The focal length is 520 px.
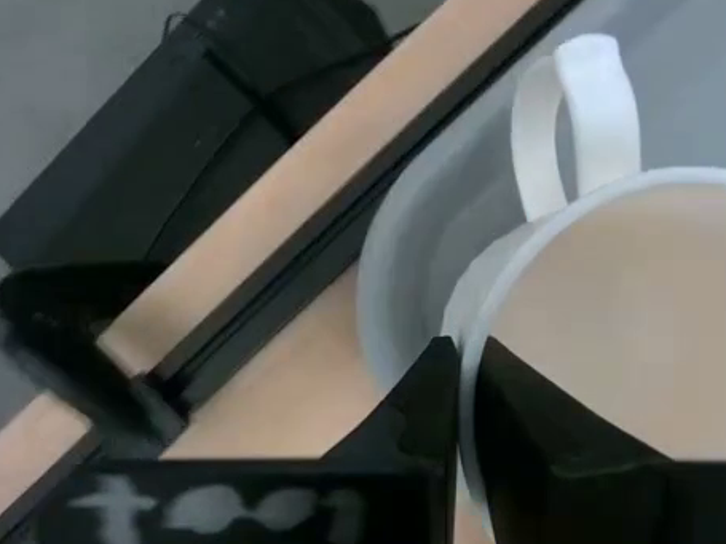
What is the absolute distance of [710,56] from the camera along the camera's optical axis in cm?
16.2

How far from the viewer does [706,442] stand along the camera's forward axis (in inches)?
4.60

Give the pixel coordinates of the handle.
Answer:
(576,109)

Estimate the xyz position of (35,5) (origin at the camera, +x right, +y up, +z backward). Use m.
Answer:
(-0.384, 0.316, -0.654)

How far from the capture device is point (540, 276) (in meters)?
0.125

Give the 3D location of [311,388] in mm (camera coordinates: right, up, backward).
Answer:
(-18, -43, -195)

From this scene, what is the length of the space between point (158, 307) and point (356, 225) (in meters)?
0.076

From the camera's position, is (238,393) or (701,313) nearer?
(701,313)

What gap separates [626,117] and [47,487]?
21.8 centimetres

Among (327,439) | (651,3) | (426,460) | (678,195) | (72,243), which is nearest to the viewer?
(426,460)

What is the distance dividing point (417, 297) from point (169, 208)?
145mm

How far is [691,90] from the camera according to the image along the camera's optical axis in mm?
164

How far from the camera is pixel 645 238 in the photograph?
113mm

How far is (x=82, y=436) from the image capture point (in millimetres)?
187

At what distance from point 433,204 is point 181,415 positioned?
0.112m

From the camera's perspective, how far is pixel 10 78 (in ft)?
2.176

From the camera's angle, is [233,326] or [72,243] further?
[72,243]

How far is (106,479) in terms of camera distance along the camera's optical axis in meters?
0.038
